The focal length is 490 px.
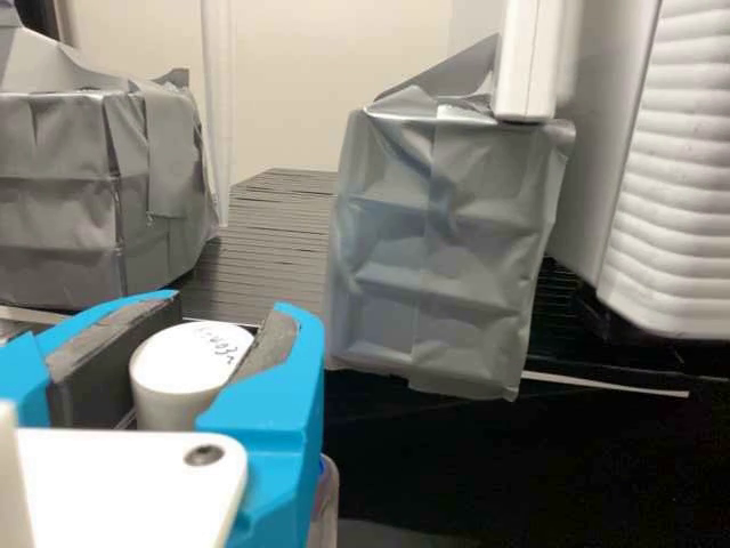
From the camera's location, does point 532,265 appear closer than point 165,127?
Yes

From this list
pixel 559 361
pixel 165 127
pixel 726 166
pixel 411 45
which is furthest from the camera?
pixel 411 45

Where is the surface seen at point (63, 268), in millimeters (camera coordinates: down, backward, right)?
(-3, -266, -159)

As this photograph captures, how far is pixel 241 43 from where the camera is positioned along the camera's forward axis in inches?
33.66

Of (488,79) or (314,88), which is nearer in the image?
(488,79)

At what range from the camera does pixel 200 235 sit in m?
0.34

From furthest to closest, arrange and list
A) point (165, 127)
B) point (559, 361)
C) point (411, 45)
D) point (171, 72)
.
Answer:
point (411, 45) > point (171, 72) > point (165, 127) > point (559, 361)

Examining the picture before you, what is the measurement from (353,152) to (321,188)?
1.497 feet

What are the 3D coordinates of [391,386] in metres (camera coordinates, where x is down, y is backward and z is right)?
(0.064, -0.284, 0.016)

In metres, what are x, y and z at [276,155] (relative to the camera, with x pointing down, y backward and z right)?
(-0.217, -0.907, -0.160)

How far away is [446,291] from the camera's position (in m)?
0.21

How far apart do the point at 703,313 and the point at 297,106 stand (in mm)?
793

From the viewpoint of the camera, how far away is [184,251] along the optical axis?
322mm

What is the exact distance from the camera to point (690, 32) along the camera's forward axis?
0.533ft

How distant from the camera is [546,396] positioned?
10.93 inches

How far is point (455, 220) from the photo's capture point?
19.9 centimetres

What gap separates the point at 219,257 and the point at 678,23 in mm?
303

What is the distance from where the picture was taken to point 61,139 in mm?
244

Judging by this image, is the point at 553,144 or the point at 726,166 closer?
the point at 726,166

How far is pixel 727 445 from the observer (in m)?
0.26

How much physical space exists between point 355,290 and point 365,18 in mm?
708

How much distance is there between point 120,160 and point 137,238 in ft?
0.14

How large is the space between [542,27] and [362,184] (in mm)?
83
